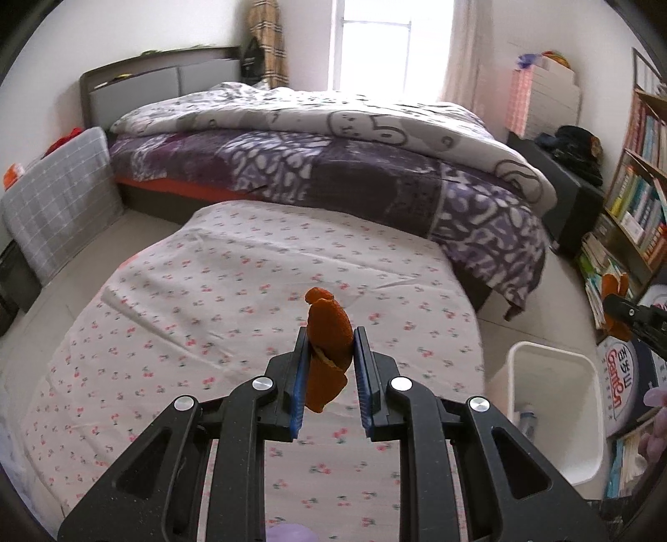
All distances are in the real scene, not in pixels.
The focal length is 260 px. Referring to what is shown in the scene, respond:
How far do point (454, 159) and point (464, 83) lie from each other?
190.1 centimetres

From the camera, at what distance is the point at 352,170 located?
484 millimetres

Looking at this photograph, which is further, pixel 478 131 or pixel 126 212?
pixel 126 212

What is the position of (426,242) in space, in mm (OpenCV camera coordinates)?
(172, -58, 455)

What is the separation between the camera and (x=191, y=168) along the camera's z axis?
24.76 inches

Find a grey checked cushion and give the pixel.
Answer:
[54, 208]

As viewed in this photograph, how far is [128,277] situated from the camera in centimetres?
34.1

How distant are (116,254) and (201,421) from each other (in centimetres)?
112.6

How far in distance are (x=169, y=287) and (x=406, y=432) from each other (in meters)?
0.38

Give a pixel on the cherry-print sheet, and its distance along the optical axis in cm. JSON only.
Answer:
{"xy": [234, 292], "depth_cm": 34.2}

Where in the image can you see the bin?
[584,387]

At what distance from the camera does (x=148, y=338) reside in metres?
0.27

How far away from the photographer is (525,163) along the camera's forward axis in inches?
17.77

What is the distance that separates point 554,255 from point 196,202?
1548mm

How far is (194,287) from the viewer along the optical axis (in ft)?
1.11

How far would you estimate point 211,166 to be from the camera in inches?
23.60

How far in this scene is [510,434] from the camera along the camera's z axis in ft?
0.17

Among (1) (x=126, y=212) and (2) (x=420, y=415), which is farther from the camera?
(1) (x=126, y=212)

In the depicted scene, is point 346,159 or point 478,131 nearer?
point 346,159

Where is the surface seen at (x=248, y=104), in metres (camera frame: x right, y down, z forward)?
(-0.302, -0.597, 0.736)
